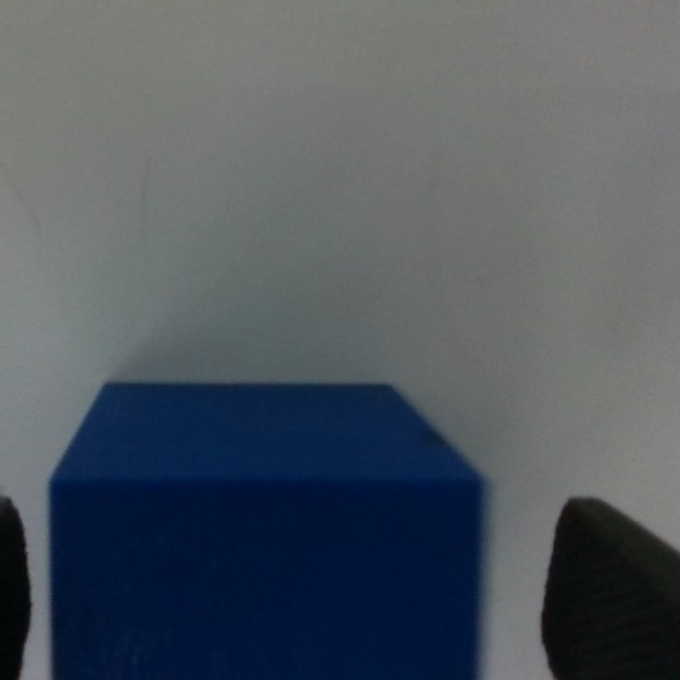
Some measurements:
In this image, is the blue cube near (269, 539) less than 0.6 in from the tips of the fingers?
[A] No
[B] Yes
A
